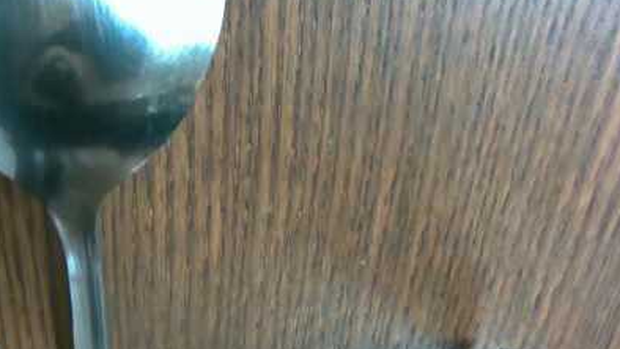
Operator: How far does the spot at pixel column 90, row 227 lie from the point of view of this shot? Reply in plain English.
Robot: The depth of the spot at pixel column 90, row 227 is 8.2 centimetres.
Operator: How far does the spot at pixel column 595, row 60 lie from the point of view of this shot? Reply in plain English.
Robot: The depth of the spot at pixel column 595, row 60 is 8.9 centimetres.
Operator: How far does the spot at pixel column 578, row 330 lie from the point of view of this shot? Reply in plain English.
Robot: The depth of the spot at pixel column 578, row 330 is 10.9 centimetres.
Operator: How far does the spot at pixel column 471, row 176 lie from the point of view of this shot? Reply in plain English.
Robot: The depth of the spot at pixel column 471, row 176 is 9.3 centimetres.
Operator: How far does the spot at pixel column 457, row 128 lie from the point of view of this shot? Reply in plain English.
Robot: The depth of the spot at pixel column 457, row 128 is 8.9 centimetres.
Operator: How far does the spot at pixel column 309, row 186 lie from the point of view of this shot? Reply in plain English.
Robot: The depth of the spot at pixel column 309, row 186 is 8.8 centimetres.
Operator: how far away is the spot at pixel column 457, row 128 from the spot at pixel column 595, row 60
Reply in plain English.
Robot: Straight-line distance, the spot at pixel column 595, row 60 to the spot at pixel column 457, row 128: 2.4 centimetres.
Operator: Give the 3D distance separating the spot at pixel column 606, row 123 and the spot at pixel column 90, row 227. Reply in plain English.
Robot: The estimated distance from the spot at pixel column 90, row 227 to the spot at pixel column 606, row 123 is 8.9 centimetres.
